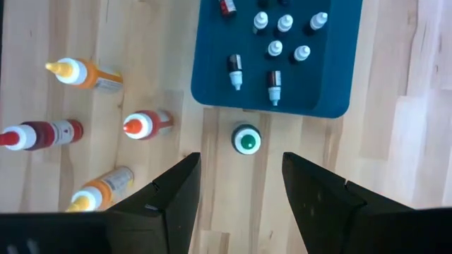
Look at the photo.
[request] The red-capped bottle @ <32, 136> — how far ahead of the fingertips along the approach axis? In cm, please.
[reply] about 13.7 cm
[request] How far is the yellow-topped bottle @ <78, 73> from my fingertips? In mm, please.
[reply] about 226 mm
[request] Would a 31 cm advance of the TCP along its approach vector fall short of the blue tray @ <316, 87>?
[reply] no
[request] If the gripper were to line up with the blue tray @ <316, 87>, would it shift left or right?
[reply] right
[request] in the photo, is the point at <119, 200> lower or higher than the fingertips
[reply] lower
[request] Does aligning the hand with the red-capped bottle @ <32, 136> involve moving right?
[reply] no
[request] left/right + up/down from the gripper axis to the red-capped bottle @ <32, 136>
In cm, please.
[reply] left by 22.5 cm, then down by 4.4 cm
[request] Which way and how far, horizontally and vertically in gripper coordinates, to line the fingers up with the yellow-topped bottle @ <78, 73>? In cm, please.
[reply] left by 16.6 cm, then up by 2.4 cm
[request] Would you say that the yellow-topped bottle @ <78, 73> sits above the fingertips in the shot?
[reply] yes
